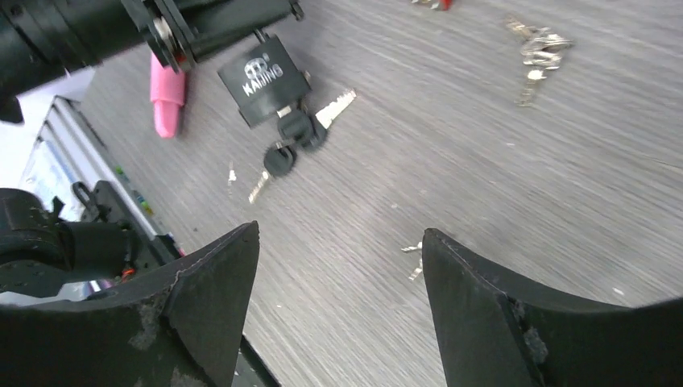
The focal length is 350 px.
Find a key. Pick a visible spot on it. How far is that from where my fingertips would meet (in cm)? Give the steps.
Where the fingertips would meet: at (336, 234), depth ≈ 14.9 cm
Key: at (536, 76), depth ≈ 21.3 cm
Ahead = object depth - fingertip depth = 21.3 - 14.9 = 6.4 cm
Right of the fingertips ≈ 12.2 cm
Down from the fingertips ≈ -9.0 cm
Straight-line distance = sqrt(ahead^2 + right^2 + down^2) = sqrt(6.4^2 + 12.2^2 + (-9.0)^2) = 16.5 cm
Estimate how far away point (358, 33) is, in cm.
28.0
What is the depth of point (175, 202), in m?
0.373
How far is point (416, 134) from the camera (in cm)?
24.9
